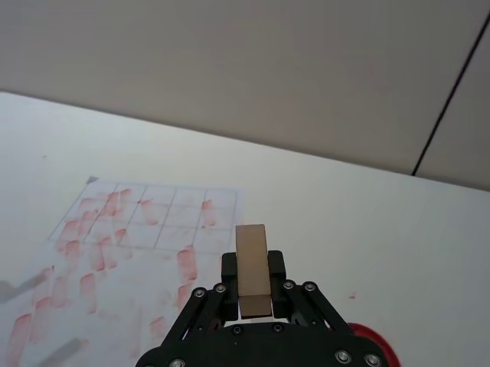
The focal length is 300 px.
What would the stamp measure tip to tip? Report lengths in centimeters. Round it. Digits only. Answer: 5
